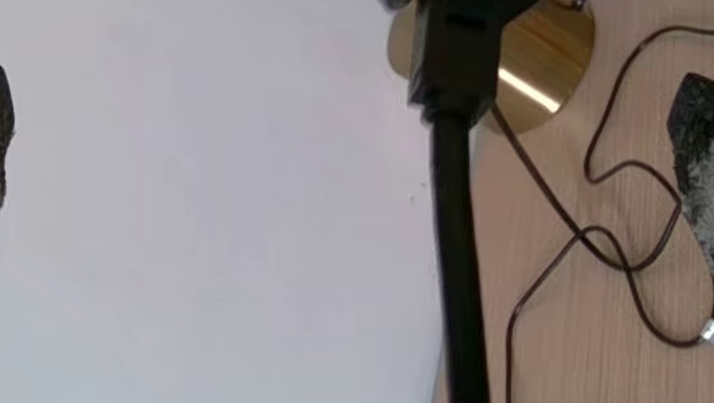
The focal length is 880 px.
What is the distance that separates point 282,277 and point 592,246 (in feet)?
0.645

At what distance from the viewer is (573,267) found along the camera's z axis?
0.569 metres

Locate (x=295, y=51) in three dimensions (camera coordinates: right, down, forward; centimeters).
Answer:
(-4.7, -11.1, 64.5)

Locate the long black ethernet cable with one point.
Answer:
(462,312)

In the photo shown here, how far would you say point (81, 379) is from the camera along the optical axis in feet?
1.610

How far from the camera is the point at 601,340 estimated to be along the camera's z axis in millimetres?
528

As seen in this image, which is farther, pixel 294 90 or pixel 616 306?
pixel 294 90

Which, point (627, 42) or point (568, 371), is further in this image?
point (627, 42)

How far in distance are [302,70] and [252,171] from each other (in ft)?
0.315

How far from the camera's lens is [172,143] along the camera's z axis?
565 millimetres

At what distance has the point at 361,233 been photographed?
62.9 cm

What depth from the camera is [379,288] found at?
2.050 ft

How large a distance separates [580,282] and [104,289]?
0.290 meters

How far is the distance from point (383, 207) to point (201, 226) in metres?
0.147

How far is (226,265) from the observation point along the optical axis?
562 mm

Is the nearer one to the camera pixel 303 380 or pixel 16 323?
pixel 16 323

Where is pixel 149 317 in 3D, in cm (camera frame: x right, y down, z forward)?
(-12.7, 7.0, 52.3)

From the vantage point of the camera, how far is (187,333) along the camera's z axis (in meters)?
0.534
